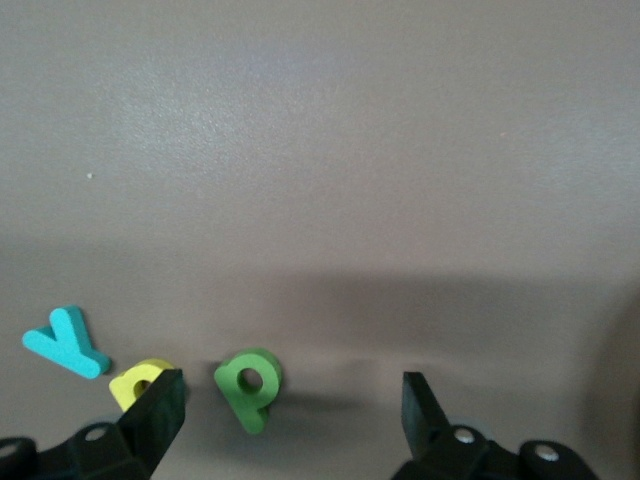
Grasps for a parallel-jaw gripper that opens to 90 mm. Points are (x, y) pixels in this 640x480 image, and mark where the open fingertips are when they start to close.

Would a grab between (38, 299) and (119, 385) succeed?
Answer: No

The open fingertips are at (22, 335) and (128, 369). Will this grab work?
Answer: No

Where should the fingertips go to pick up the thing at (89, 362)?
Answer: [[64, 277], [76, 399]]

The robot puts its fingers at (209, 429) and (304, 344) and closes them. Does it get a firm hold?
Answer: Yes

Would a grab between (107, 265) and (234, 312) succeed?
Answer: No

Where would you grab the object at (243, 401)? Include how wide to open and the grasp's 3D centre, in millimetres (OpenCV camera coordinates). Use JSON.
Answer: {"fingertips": [[210, 412], [304, 359]], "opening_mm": 48, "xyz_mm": [-28, 62, 166]}

